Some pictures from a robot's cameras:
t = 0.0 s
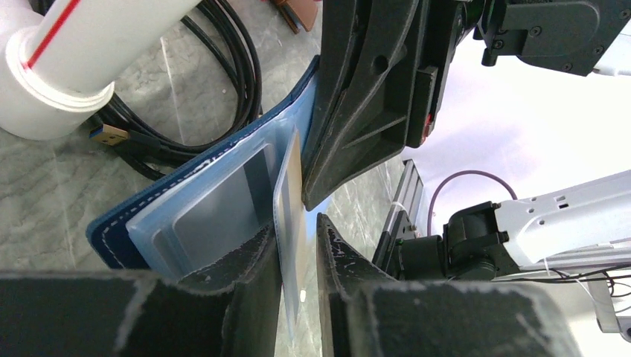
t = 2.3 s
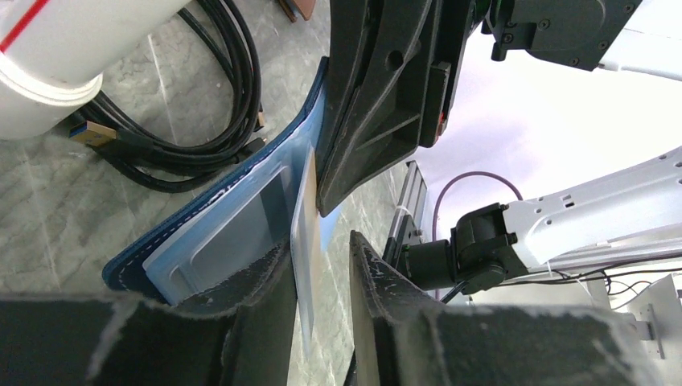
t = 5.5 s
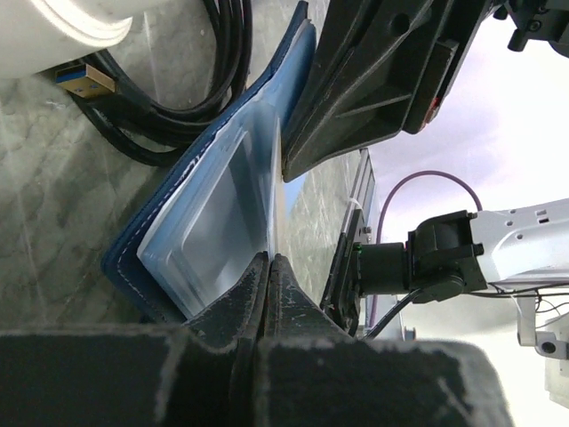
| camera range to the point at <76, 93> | 12.7 centimeters |
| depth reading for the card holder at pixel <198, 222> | 13.2 centimeters |
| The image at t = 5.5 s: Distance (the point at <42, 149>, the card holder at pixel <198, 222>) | 5.5 centimeters |
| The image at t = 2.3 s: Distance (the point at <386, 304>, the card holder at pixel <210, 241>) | 7.9 centimeters |
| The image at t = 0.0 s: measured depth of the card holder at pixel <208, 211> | 13.1 centimeters |
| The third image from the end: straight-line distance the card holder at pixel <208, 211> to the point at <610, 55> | 26.1 centimeters |
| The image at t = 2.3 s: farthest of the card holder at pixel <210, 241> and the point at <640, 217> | The point at <640, 217> |
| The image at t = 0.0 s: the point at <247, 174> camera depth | 14.4 centimeters |
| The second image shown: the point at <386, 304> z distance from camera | 7.3 centimeters |
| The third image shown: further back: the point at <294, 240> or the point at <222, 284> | The point at <294, 240> |
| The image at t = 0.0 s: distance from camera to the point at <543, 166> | 59.4 centimeters |
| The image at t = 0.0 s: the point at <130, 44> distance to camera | 9.5 centimeters |
